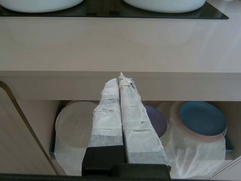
the purple plate at [157, 120] range from camera: 740 millimeters.
the blue plate at [202, 118] range from camera: 766 millimeters.
the point at [74, 65] range from camera: 331 millimeters.
the point at [58, 165] range from camera: 686 millimeters.
the point at [104, 57] range from camera: 359 millimeters.
